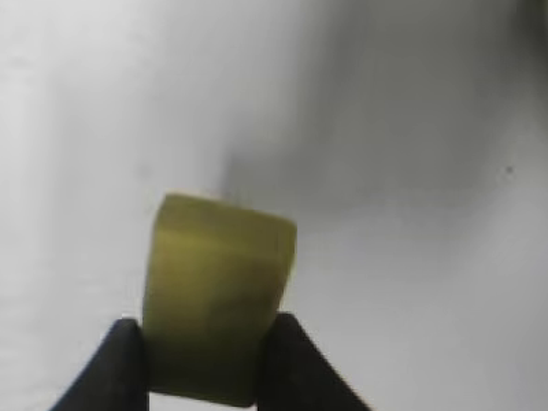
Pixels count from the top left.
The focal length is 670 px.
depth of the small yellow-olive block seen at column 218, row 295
~0.107 m
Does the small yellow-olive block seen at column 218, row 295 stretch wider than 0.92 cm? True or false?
true
